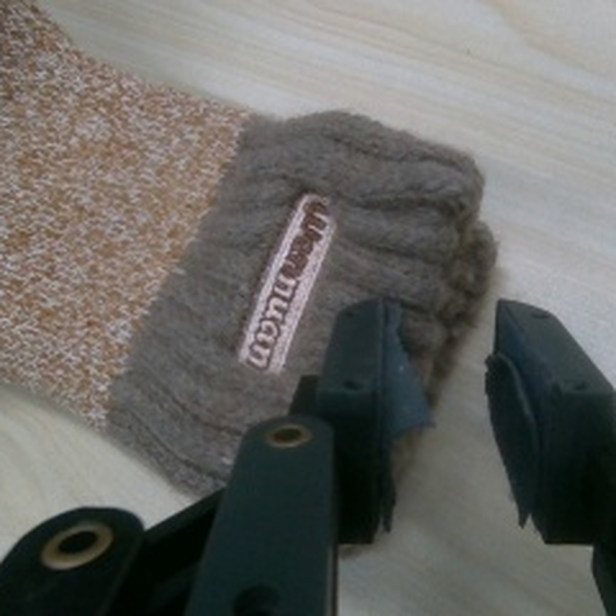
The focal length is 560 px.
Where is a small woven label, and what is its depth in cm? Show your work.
Pixel: (288, 275)
Edges: (256, 365), (319, 199)
Size in pixels = sqrt((319 - 256)^2 + (365 - 199)^2) = 178 px
Actual size: about 3.7 cm
Depth = focal length * actual size / size in pixels = 560 * 3.7 / 178 = 11.6 cm
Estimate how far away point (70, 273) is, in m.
0.145
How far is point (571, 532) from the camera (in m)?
0.077
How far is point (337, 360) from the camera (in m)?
0.080
